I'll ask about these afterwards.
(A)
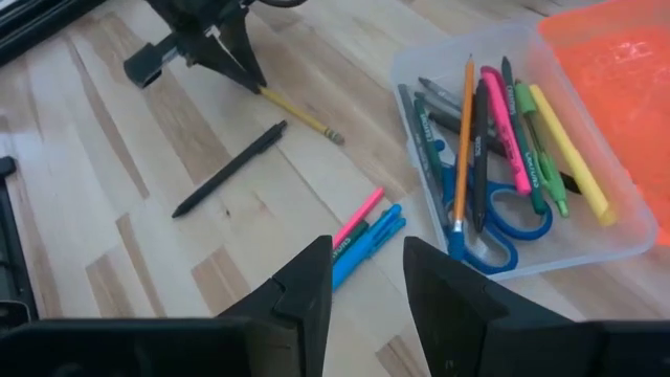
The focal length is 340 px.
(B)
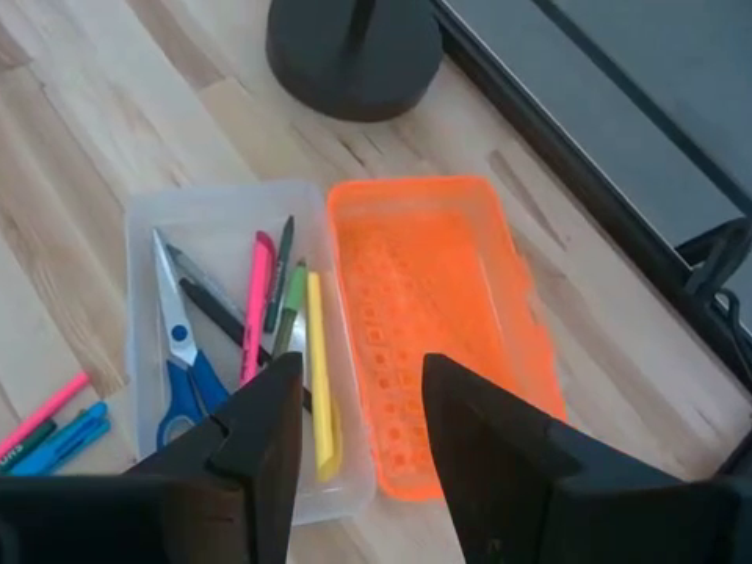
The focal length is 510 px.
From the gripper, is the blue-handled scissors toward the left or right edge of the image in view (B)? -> left
